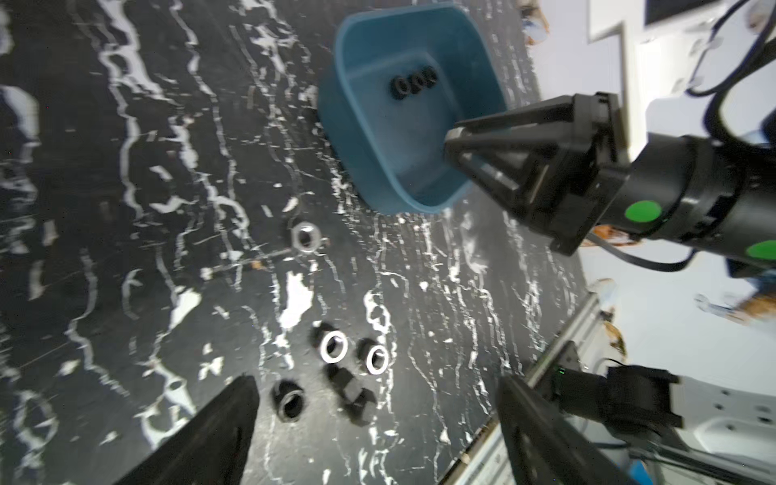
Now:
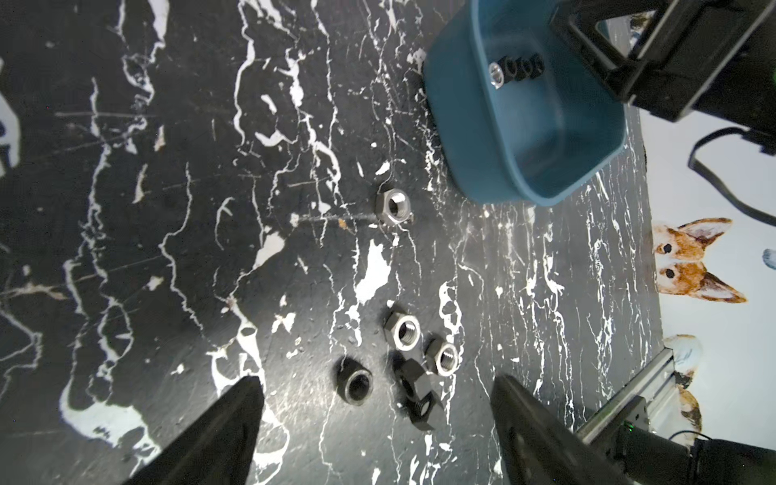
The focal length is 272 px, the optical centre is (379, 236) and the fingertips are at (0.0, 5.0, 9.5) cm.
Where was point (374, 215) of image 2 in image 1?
[288, 249]
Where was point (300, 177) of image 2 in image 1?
[205, 233]
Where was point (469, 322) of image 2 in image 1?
[398, 320]
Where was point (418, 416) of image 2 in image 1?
[357, 415]
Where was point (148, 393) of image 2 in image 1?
[80, 467]
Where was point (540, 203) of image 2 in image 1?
[431, 212]
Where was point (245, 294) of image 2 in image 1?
[167, 352]
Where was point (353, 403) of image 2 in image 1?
[290, 421]
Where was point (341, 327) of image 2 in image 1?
[270, 357]
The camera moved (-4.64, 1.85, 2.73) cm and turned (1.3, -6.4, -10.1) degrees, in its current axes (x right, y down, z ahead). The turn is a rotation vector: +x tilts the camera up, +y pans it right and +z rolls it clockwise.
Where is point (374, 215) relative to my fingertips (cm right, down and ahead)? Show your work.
Same point in image 1: (288, 249)
Lens distortion: small
Without the rotation = (288, 249) rotated by (-1.3, 6.4, 10.1) degrees = (319, 242)
Shift in x = 319 - 374 = -55 px
Pixels from centre = 319 - 379 = -60 px
Depth = (focal length · move right - pixels from centre · move ahead) / shift = (272 · (-4.64) - (-60) · 2.73) / (-55) = (-1262.08 - (-163.8)) / (-55) = -1098.28 / (-55) = 20.0 cm
Right of the camera = (x - centre x) · depth / focal length = (374 - 379) · 20.0 / 272 = -0.4 cm
Down from the camera = (y - centre y) · depth / focal length = (215 - 236) · 20.0 / 272 = -1.5 cm
Offset = (right, down, depth) - fingertips = (-0.4, -1.5, 20.0) - (0.0, 5.0, 9.5) = (-0.4, -6.5, 10.5) cm
If I closed now, would that point be between the fingertips? no
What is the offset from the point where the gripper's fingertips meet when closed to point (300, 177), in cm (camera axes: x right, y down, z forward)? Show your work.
Same point in image 1: (205, 233)
Lens distortion: small
Without the rotation = (205, 233) rotated by (-1.3, 6.4, 10.1) degrees = (248, 213)
Shift in x = 248 - 300 = -52 px
Pixels from centre = 248 - 379 = -131 px
Depth = (focal length · move right - pixels from centre · move ahead) / shift = (272 · (-4.64) - (-131) · 2.73) / (-52) = (-1262.08 - (-357.63)) / (-52) = -904.45 / (-52) = 17.4 cm
Right of the camera ≈ -5.1 cm
Down from the camera ≈ -3.5 cm
Offset = (right, down, depth) - fingertips = (-5.1, -3.5, 17.4) - (0.0, 5.0, 9.5) = (-5.1, -8.5, 7.9) cm
If I closed now, would that point be between the fingertips? no
